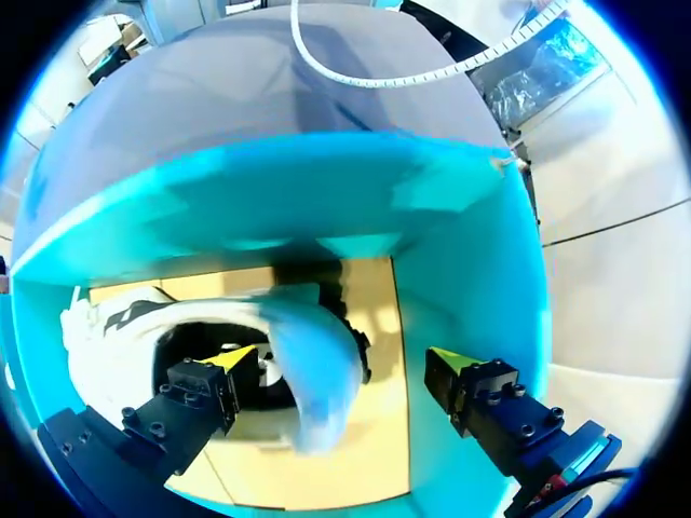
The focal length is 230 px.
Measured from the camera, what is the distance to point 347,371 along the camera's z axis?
0.245 feet

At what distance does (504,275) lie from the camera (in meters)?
0.069

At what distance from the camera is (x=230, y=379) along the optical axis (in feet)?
0.225

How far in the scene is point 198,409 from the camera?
0.153ft

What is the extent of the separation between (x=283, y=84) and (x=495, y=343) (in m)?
0.321

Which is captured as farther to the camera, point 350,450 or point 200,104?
point 200,104

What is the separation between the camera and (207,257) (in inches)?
4.88

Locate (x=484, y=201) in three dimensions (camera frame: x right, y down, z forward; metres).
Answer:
(0.055, -0.025, 0.075)

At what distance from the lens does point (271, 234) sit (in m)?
0.103

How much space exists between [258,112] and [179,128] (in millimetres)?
107

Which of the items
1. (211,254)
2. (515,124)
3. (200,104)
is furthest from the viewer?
(515,124)

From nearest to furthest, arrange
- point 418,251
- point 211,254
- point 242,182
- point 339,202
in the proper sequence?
1. point 242,182
2. point 339,202
3. point 211,254
4. point 418,251

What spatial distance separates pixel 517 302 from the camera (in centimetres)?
6.3

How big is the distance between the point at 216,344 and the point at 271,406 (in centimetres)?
5.3

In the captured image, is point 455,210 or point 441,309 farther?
point 441,309

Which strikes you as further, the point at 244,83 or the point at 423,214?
the point at 244,83

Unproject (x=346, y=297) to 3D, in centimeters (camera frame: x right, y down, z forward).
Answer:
(0.2, 2.7, 18.2)

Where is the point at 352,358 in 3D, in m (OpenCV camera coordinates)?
(0.003, 0.038, 0.085)

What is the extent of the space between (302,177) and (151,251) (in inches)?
4.04

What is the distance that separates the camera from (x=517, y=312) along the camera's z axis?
6.3cm

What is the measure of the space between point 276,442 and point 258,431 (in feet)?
0.049

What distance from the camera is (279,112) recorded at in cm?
20.5

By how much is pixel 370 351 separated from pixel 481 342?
0.356ft
